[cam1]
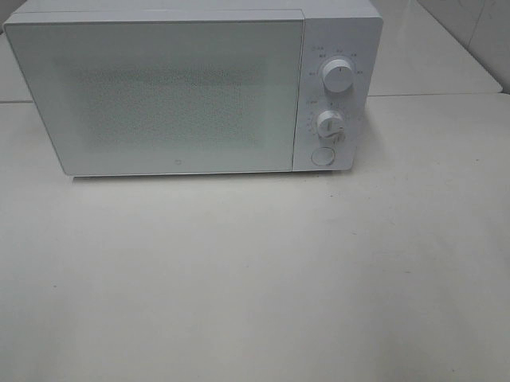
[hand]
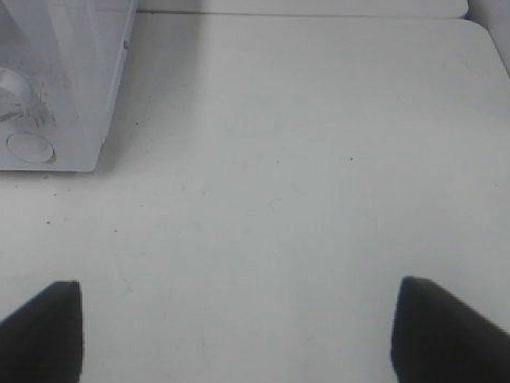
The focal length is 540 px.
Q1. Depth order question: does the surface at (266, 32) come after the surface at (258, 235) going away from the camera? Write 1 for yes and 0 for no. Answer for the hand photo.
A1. 1

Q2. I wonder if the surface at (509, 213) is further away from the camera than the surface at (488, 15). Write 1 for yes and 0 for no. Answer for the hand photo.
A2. 0

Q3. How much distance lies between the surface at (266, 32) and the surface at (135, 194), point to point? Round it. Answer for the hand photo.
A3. ~10 inches

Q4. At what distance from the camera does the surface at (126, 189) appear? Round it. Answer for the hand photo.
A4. ~18 inches

